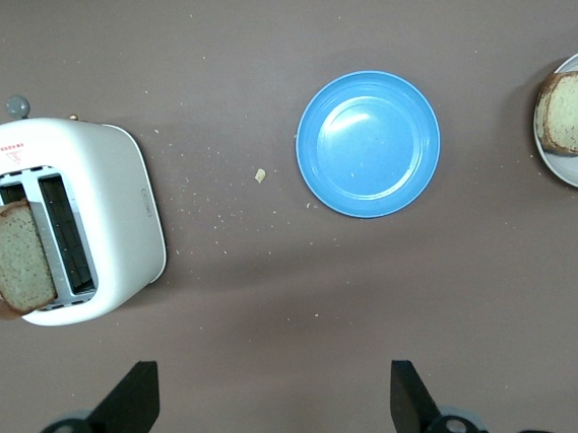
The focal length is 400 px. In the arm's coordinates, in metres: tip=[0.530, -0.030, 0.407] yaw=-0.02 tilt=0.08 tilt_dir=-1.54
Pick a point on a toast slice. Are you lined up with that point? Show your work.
Toast slice: at (11, 276)
Going straight down, the gripper lands at: (292, 214)
Offset right in the picture ~ -0.261 m
Offset up in the picture ~ -0.020 m
Picture right, in the arm's axes = (cos(yaw), sin(yaw)) = (cos(-0.02), sin(-0.02)) = (1.000, -0.020)
Picture up, in the arm's axes = (-sin(yaw), cos(yaw)) = (0.020, 1.000)
Move = offset right * picture right + offset up * picture up = -0.261 * (1.000, -0.020) + (-0.020) * (0.020, 1.000) = (-0.261, -0.015) m
New position = tip + move = (0.530, -0.030) + (-0.261, -0.015) = (0.269, -0.045) m
Length of the move = sqrt((-0.261)**2 + (-0.015)**2) = 0.261 m
Lined up (within 0.02 m)? 0.261 >= 0.02, so no
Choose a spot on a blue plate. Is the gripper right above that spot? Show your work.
Blue plate: at (369, 132)
Going straight down, the gripper lands at: (292, 214)
Offset right in the picture ~ 0.110 m
Offset up in the picture ~ 0.115 m
Picture right, in the arm's axes = (cos(yaw), sin(yaw)) = (cos(-0.02), sin(-0.02)) = (1.000, -0.020)
Picture up, in the arm's axes = (-sin(yaw), cos(yaw)) = (0.020, 1.000)
Move = offset right * picture right + offset up * picture up = 0.110 * (1.000, -0.020) + 0.115 * (0.020, 1.000) = (0.112, 0.113) m
New position = tip + move = (0.530, -0.030) + (0.112, 0.113) = (0.642, 0.083) m
Length of the move = sqrt(0.112**2 + 0.113**2) = 0.159 m
Lined up (within 0.02 m)? 0.159 >= 0.02, so no
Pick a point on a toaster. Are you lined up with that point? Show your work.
Toaster: at (79, 170)
Going straight down, the gripper lands at: (292, 214)
Offset right in the picture ~ -0.215 m
Offset up in the picture ~ 0.075 m
Picture right, in the arm's axes = (cos(yaw), sin(yaw)) = (cos(-0.02), sin(-0.02)) = (1.000, -0.020)
Picture up, in the arm's axes = (-sin(yaw), cos(yaw)) = (0.020, 1.000)
Move = offset right * picture right + offset up * picture up = -0.215 * (1.000, -0.020) + 0.075 * (0.020, 1.000) = (-0.213, 0.079) m
New position = tip + move = (0.530, -0.030) + (-0.213, 0.079) = (0.317, 0.049) m
Length of the move = sqrt((-0.213)**2 + 0.079**2) = 0.227 m
Lined up (within 0.02 m)? 0.227 >= 0.02, so no
